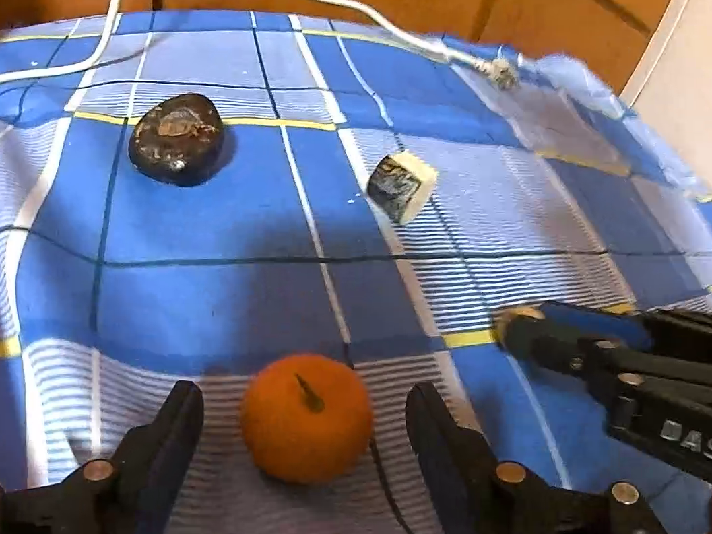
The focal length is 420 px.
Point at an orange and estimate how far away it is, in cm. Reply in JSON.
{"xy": [306, 418], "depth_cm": 10.7}
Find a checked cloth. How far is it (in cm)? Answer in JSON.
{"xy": [201, 282], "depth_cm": 15.9}
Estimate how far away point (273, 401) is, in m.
0.11
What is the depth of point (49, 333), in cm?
11.1
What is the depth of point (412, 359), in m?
0.16
